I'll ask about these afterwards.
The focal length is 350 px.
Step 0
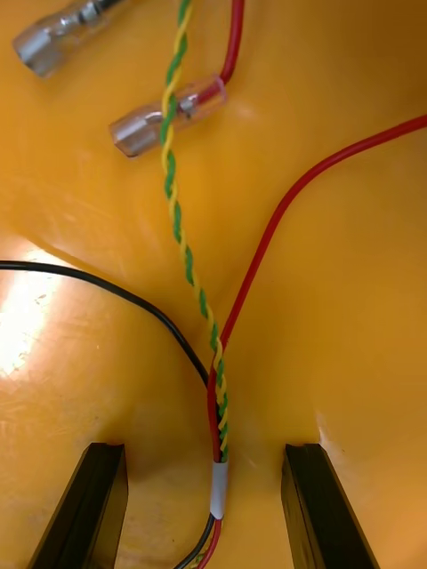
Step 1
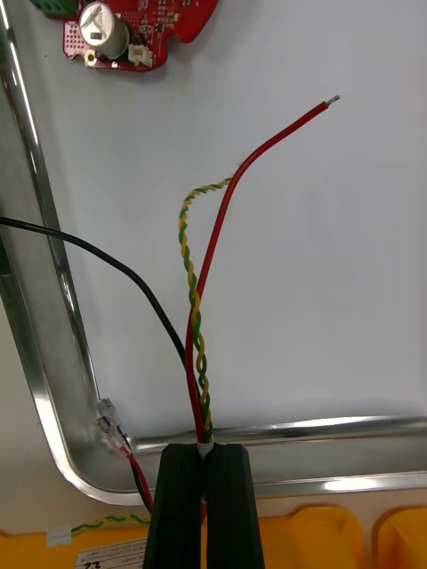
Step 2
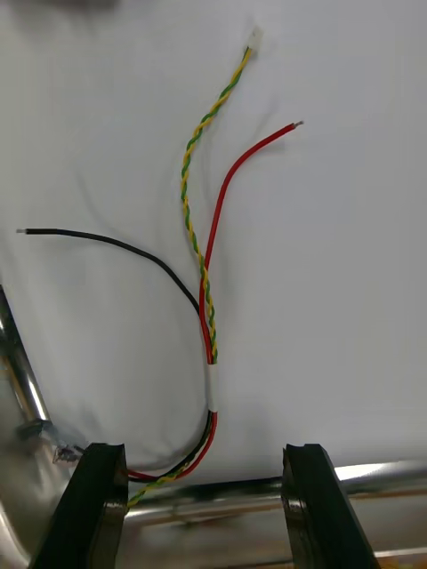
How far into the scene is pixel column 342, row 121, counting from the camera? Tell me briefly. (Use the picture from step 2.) Its depth is about 11.7 cm.
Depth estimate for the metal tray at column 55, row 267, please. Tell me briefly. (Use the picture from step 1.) It's 18.9 cm away.
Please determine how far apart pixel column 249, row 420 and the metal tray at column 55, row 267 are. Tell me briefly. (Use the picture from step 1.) roughly 14.5 cm
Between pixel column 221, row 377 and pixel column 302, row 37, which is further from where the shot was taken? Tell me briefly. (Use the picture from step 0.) Pixel column 221, row 377, I'd say.
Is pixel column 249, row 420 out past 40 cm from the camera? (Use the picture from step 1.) No.
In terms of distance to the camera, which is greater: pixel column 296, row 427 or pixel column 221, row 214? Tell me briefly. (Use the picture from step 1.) It would be pixel column 296, row 427.
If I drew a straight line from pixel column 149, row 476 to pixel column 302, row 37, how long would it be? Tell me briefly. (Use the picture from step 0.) Best guess: 11.6 cm.
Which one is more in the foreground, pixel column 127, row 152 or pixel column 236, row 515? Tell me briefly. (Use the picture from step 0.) Pixel column 127, row 152 is in front.
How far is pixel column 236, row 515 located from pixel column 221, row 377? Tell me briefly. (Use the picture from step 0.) Looks like 5.8 cm.
